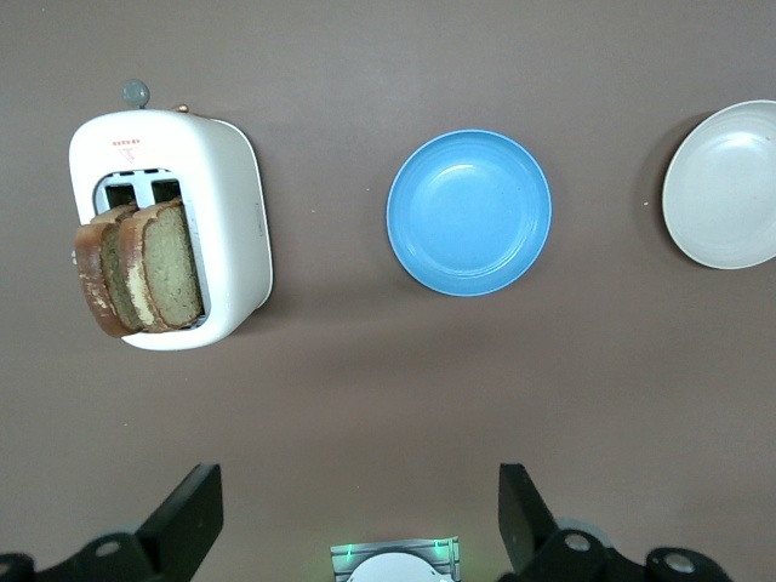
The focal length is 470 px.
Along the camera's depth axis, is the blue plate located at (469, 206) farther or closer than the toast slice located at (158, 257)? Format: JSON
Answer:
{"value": "farther"}
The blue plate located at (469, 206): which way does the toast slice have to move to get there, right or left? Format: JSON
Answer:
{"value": "right"}
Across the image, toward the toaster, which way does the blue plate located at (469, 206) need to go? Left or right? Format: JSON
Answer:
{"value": "left"}
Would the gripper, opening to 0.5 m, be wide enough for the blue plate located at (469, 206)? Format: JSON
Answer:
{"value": true}
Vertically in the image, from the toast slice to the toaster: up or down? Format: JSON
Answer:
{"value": "up"}
